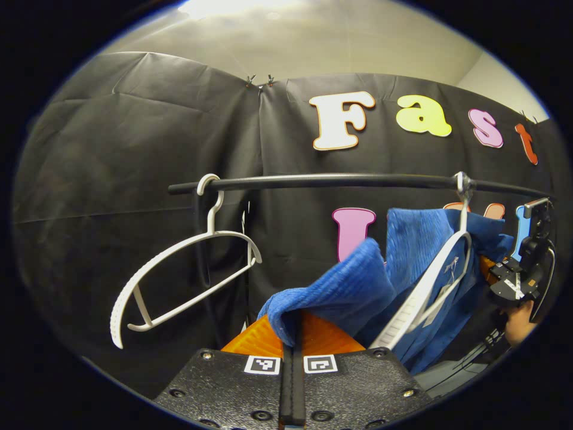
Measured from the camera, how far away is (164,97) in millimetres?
422

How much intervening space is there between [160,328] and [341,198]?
771 millimetres

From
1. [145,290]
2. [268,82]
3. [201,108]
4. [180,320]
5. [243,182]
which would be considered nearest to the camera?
[243,182]

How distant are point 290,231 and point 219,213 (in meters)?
0.27

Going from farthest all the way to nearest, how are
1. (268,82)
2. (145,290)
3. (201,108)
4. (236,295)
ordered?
(268,82) > (236,295) > (201,108) > (145,290)

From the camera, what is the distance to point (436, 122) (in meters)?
0.50

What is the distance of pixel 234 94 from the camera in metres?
0.74

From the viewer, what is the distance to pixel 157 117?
413 mm

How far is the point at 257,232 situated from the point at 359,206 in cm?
39.9

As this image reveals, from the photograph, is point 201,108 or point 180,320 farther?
point 201,108

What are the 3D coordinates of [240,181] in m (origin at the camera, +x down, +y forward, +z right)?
(-0.048, 0.233, -0.058)

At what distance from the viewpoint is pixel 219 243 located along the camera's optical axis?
58.9cm

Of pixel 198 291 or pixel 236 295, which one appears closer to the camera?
pixel 198 291

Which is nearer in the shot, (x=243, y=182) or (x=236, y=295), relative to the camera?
(x=243, y=182)

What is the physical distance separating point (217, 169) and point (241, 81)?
2.237 ft

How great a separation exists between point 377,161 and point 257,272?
67.2 cm

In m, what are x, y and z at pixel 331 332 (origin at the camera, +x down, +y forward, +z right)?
(0.078, 0.090, 0.026)

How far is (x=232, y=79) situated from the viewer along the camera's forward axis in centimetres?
73.4

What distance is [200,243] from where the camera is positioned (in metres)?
0.24

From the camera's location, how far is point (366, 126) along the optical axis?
643mm

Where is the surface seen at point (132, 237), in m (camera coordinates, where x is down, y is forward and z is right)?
(0.059, 0.337, -0.363)

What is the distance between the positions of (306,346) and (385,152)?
2.369 ft

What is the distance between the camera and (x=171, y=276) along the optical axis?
1.424ft
